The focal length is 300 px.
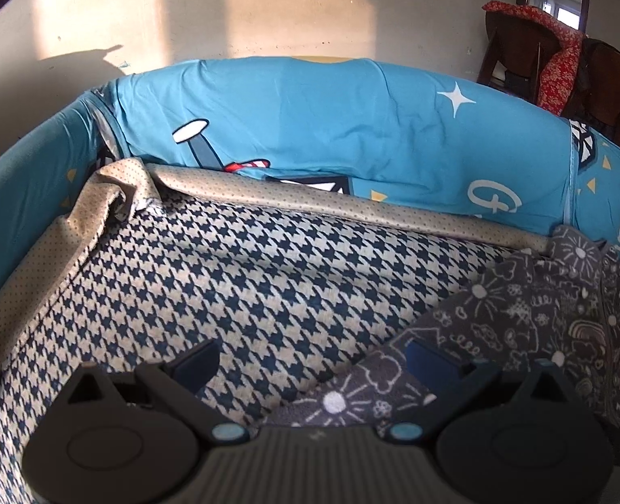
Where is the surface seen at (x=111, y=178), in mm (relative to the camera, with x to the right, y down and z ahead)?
(-288, -112, 360)

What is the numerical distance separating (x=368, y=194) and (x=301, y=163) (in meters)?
0.088

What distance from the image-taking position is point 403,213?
0.347m

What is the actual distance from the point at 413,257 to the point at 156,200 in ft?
1.030

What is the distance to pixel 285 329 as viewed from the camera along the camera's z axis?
0.849 ft

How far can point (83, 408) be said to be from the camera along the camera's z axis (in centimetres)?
5.4

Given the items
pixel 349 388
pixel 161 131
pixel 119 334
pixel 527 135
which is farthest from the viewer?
pixel 161 131

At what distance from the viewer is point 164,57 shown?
1.628 feet

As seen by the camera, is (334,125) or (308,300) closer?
(308,300)

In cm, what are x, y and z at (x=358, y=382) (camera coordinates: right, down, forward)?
(3.7, 10.0, 21.4)

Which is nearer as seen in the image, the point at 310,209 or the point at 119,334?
the point at 119,334

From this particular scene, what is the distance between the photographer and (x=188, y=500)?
0.116 feet

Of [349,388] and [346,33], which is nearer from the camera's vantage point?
[349,388]

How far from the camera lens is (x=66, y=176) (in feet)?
1.014

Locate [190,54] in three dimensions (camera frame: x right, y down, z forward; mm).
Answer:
(-267, -447, 529)

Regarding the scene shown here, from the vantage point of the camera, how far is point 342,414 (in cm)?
19.6

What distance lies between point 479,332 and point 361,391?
121 millimetres

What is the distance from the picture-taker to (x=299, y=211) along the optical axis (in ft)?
1.153

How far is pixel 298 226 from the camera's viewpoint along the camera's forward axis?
34.0 centimetres

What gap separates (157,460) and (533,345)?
0.291m

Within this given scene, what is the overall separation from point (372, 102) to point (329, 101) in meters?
0.050

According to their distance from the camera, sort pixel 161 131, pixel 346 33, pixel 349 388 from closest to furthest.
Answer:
pixel 349 388
pixel 161 131
pixel 346 33

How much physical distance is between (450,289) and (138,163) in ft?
1.402
